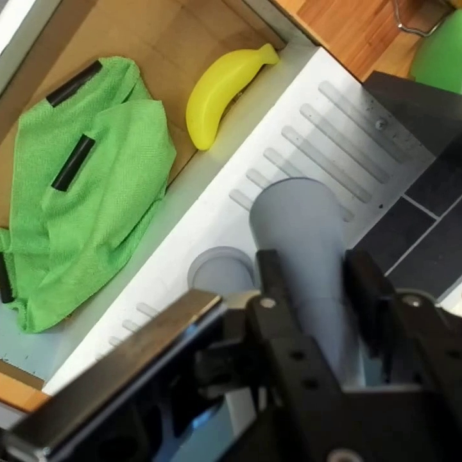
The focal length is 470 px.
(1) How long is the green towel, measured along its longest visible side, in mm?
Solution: It's 225mm long.
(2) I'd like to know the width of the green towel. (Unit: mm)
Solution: 114mm wide.
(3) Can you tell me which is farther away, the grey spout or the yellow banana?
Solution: The yellow banana is further.
